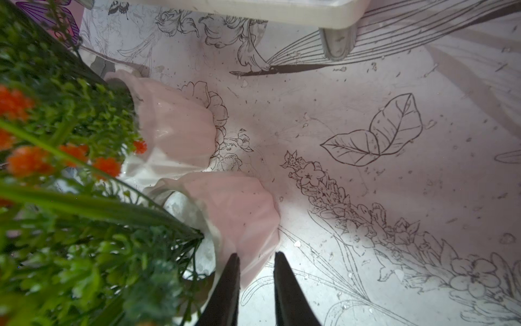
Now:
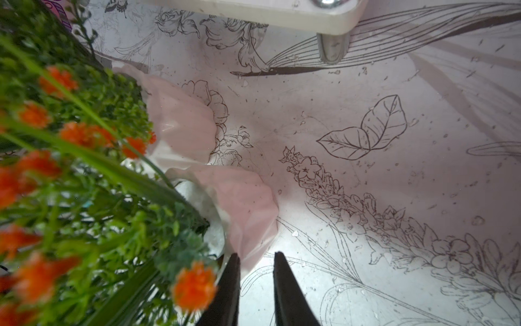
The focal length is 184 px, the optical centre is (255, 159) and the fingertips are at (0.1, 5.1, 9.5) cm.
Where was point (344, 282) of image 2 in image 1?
[350, 299]
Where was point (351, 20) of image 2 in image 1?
[355, 11]
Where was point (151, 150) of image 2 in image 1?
[145, 158]
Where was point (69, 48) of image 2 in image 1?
[51, 57]
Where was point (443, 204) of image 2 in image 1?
[464, 218]
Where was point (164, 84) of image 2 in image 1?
[159, 88]
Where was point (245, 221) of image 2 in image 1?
[240, 235]
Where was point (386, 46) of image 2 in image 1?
[398, 38]
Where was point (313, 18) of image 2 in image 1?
[312, 10]
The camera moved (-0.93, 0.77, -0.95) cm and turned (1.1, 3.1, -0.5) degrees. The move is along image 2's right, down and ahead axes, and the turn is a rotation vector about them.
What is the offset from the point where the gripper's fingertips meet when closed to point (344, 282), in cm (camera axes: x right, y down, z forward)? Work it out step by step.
In image 1: (350, 299)
Lens distortion: small
Corrected for the turn = (350, 299) rotated by (-1.1, -3.1, 0.5) degrees = (338, 302)
Shift in y = 302 - 282 = 20 px
Pixels from centre = 302 - 159 = 143 px
Depth = (focal length × move down - pixels from centre × move ahead) / shift = (184 × 0.77 - 143 × (-0.95)) / 20 = (141.68 - (-135.85)) / 20 = 277.53 / 20 = 13.9 cm
Right of the camera ≈ 6.7 cm
Down from the camera ≈ 8.7 cm
Offset = (right, down, depth) - fingertips = (6.7, 8.7, 13.9) - (0.1, 5.1, 9.5) = (6.6, 3.6, 4.4) cm
Would the fingertips close on that exact spot? no
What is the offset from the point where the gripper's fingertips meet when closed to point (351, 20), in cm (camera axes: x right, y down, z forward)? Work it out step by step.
In image 1: (355, 11)
Lens distortion: small
Corrected for the turn = (355, 11) rotated by (-1.1, -3.1, 0.5) degrees = (342, 21)
Shift in x = 342 - 351 = -9 px, too small to triangulate
Depth ≈ 10.4 cm
Right of the camera ≈ 5.5 cm
Down from the camera ≈ -7.4 cm
Offset = (right, down, depth) - fingertips = (5.5, -7.4, 10.4) - (0.1, 5.1, 9.5) = (5.4, -12.5, 0.9) cm
Would the fingertips close on that exact spot? no
